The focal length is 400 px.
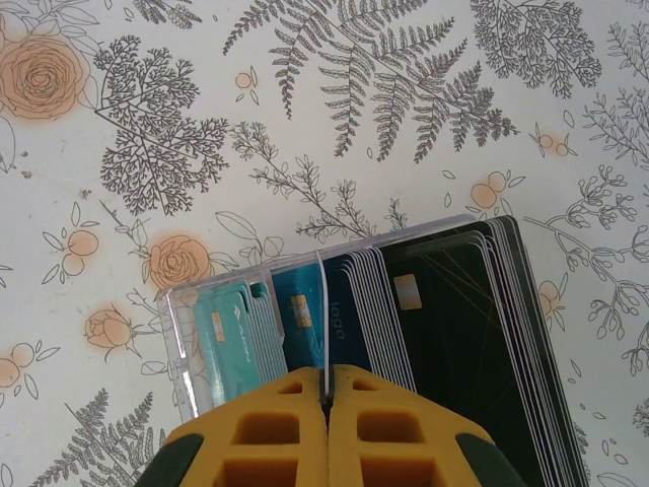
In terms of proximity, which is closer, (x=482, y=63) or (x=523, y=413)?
(x=523, y=413)

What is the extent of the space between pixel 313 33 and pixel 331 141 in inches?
2.12

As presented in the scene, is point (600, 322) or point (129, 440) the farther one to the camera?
point (600, 322)

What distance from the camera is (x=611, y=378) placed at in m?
0.19

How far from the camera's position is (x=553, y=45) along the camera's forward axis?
0.20 metres

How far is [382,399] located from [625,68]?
0.743 ft

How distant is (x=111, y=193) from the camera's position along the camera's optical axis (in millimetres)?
176

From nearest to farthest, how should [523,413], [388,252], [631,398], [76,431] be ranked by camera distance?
[523,413] → [388,252] → [76,431] → [631,398]

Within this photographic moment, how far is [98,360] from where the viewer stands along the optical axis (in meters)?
0.17

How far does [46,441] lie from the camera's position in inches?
6.45

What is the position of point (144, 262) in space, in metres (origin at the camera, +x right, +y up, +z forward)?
(-0.079, -0.009, 0.174)

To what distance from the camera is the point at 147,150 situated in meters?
0.18

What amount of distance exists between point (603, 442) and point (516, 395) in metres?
0.12

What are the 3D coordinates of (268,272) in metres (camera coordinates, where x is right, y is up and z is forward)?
(-0.018, -0.009, 0.128)

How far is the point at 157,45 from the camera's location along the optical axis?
0.18 metres

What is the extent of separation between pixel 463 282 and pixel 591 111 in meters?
0.15

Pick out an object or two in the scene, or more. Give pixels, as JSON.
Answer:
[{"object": "clear box", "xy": [185, 340]}]

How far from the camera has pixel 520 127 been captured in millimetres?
195
